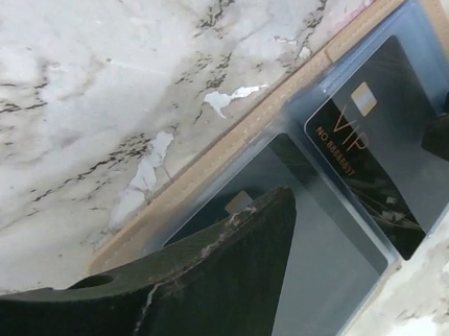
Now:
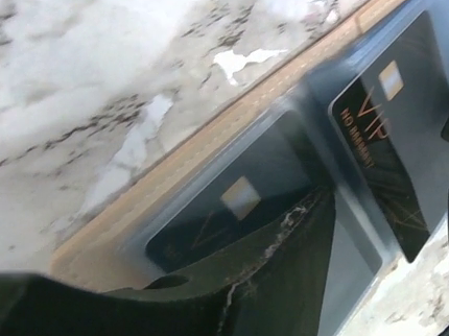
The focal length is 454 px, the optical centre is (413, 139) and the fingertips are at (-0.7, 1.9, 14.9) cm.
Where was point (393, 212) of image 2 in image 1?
[382, 215]
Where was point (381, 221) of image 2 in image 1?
[374, 224]
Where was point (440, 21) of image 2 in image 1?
[409, 43]
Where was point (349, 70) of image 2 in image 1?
[321, 94]
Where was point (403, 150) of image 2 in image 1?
[385, 160]
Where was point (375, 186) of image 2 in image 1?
[359, 192]
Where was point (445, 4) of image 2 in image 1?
[412, 28]
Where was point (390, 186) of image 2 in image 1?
[374, 191]
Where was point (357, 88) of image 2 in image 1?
[330, 108]
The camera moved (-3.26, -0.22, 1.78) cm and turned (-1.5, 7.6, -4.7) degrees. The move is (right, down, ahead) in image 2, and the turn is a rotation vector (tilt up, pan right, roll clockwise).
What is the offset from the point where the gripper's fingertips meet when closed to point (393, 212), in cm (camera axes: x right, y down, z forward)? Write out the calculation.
In image 1: (382, 215)
Lens distortion: small
Corrected for the turn = (382, 215) rotated by (1.5, -7.6, 4.7) degrees = (315, 199)
Shift in x = 315 − 393 = -78 px
Pixels from centre = 315 − 413 = -98 px
Depth = (focal length × move right − pixels from centre × move ahead) / shift = (454 × (-3.26) − (-98) × 1.78) / (-78) = (-1480.04 − (-174.44)) / (-78) = -1305.6 / (-78) = 16.7 cm
Right of the camera = (x − centre x) × depth / focal length = (393 − 413) × 16.7 / 454 = -0.7 cm
Down from the camera = (y − centre y) × depth / focal length = (212 − 139) × 16.7 / 454 = 2.7 cm
Offset = (right, down, depth) − fingertips = (-0.7, 2.7, 16.7) − (-0.7, 1.9, 14.9) = (0.0, 0.8, 1.8) cm
Would the fingertips close on that exact spot? no
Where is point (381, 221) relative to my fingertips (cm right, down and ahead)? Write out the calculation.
In image 1: (374, 224)
Lens distortion: small
Corrected for the turn = (374, 224) rotated by (1.5, -7.6, 4.7) degrees = (306, 207)
Shift in x = 306 − 381 = -75 px
Pixels from centre = 306 − 413 = -107 px
Depth = (focal length × move right − pixels from centre × move ahead) / shift = (454 × (-3.26) − (-107) × 1.78) / (-75) = (-1480.04 − (-190.46)) / (-75) = -1289.58 / (-75) = 17.2 cm
Right of the camera = (x − centre x) × depth / focal length = (381 − 413) × 17.2 / 454 = -1.2 cm
Down from the camera = (y − centre y) × depth / focal length = (221 − 139) × 17.2 / 454 = 3.1 cm
Offset = (right, down, depth) − fingertips = (-1.2, 3.1, 17.2) − (-0.7, 1.9, 14.9) = (-0.5, 1.2, 2.3) cm
Would the fingertips close on that exact spot? no
